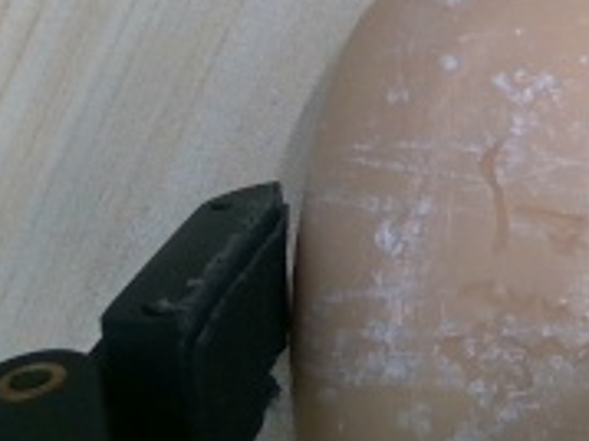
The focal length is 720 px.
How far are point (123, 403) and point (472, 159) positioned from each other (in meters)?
0.04

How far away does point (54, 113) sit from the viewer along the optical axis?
128 millimetres

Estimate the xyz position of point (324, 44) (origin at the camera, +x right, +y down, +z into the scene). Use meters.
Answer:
(0.005, -0.029, 0.119)

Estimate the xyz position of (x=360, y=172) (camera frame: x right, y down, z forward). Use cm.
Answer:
(0.8, -0.5, 8.0)

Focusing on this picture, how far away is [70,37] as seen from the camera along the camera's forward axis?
0.13 meters

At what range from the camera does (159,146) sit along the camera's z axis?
0.12m

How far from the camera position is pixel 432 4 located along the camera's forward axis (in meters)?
0.08

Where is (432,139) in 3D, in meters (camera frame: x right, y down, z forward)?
(0.015, -0.009, 0.077)

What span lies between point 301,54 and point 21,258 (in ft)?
0.18

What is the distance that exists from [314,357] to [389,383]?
0.035 feet

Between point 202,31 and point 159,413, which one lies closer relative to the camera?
point 159,413

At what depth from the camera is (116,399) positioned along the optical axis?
0.239 ft

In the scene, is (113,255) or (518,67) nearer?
(518,67)

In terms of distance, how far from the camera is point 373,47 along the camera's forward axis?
85mm

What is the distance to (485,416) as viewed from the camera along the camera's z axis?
0.07 meters

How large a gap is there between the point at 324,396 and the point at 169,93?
64 mm

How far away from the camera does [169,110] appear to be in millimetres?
124

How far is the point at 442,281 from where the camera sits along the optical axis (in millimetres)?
73

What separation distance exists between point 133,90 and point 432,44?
6.2 centimetres

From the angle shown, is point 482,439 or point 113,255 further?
point 113,255

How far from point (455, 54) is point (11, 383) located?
0.06 metres
